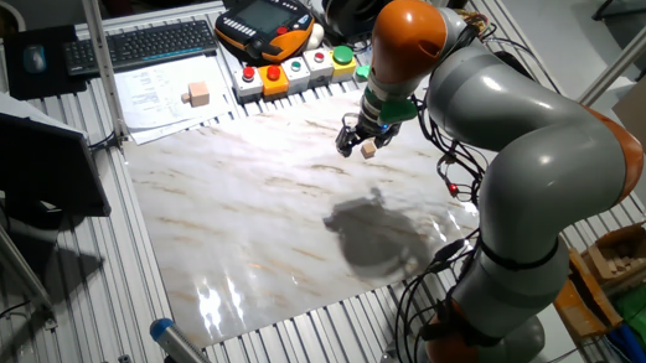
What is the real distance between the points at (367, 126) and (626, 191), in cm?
56.8
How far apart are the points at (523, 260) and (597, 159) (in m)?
0.167
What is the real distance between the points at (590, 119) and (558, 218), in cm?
14.8
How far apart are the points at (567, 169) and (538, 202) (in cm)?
5.2
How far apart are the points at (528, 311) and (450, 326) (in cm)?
12.9
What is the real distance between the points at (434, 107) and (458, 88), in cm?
5.6
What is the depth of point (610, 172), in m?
0.704
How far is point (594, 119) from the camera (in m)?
0.753
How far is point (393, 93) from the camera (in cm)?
108.2
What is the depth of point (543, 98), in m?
0.802
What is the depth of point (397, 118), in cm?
126.5
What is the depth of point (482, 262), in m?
0.876
